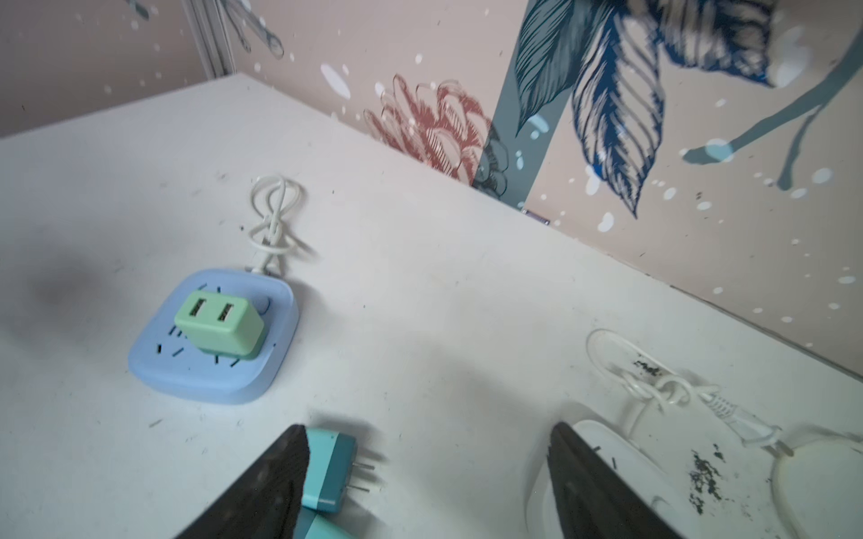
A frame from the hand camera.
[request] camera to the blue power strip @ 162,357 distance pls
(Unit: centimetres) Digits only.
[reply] 21.9
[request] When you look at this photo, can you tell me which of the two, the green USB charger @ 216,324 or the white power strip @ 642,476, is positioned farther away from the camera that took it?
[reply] white power strip
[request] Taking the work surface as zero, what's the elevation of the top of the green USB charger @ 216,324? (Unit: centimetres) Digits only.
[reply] 7.8
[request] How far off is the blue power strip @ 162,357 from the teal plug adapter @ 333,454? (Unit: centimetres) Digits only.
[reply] 14.2
